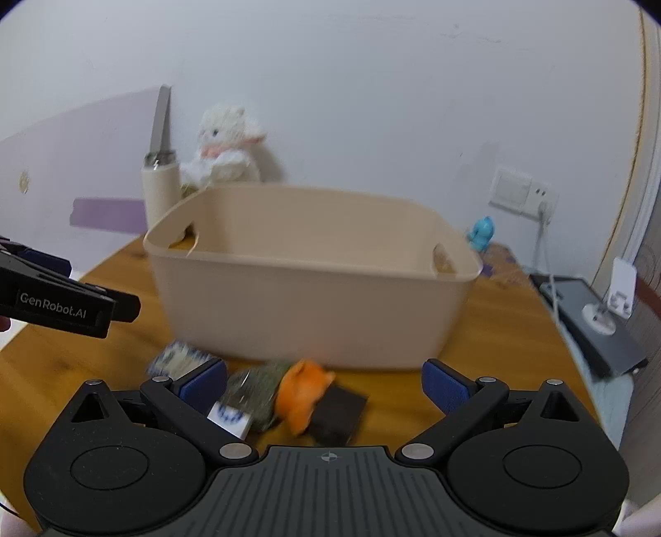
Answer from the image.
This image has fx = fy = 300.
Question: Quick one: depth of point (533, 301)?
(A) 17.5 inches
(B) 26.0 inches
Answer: A

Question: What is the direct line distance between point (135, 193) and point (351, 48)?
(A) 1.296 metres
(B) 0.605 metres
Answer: B

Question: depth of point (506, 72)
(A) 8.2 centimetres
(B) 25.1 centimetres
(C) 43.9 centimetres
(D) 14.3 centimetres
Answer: C

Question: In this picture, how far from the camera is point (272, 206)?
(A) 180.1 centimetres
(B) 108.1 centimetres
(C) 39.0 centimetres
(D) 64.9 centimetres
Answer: C

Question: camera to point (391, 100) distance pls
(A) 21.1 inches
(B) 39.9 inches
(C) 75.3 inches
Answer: A

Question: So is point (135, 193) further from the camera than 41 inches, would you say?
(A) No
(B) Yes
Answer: A

